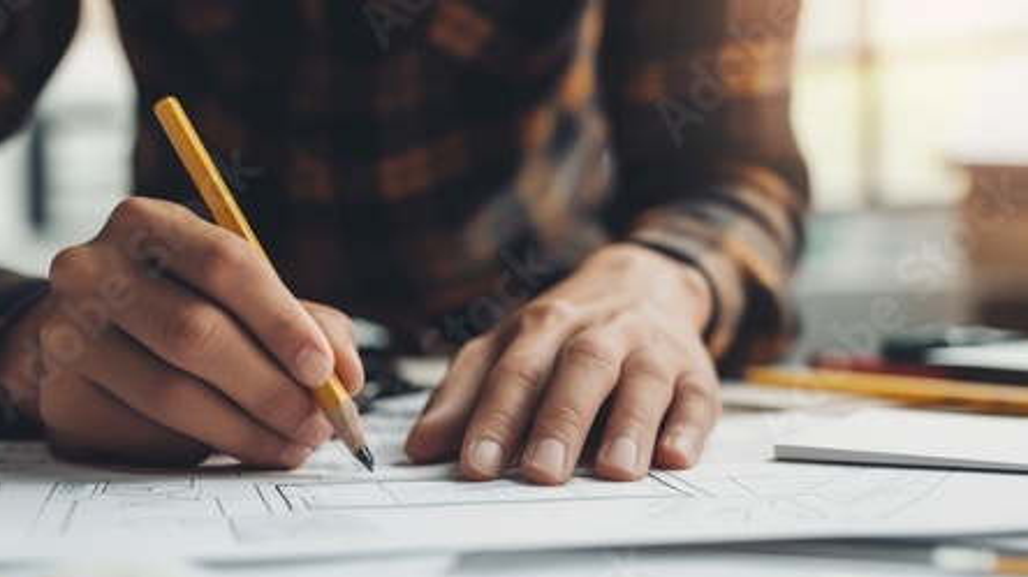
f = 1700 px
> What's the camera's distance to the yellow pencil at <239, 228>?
Approximately 593mm
